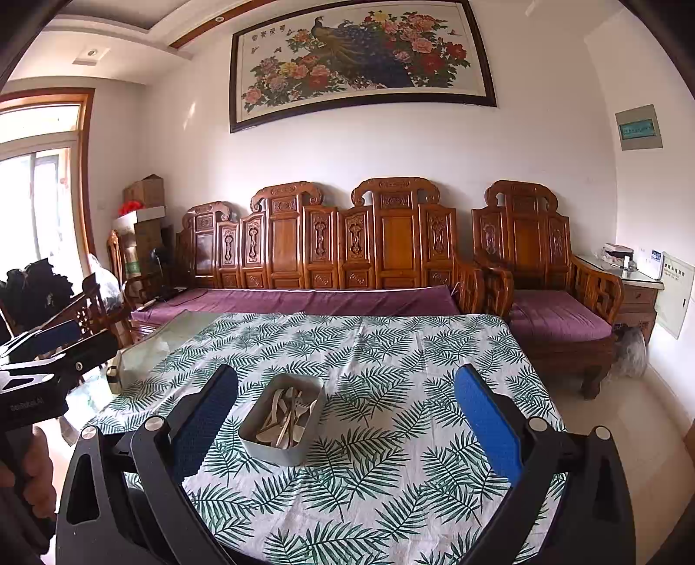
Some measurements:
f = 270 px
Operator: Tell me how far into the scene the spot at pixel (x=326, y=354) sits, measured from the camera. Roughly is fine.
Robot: 74 cm
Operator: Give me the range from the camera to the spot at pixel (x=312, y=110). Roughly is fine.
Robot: 141 cm
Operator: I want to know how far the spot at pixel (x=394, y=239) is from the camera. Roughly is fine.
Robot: 151 cm
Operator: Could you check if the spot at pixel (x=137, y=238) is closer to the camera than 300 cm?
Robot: yes
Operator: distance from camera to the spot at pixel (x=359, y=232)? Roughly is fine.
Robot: 156 cm
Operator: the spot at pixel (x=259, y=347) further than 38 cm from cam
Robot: yes
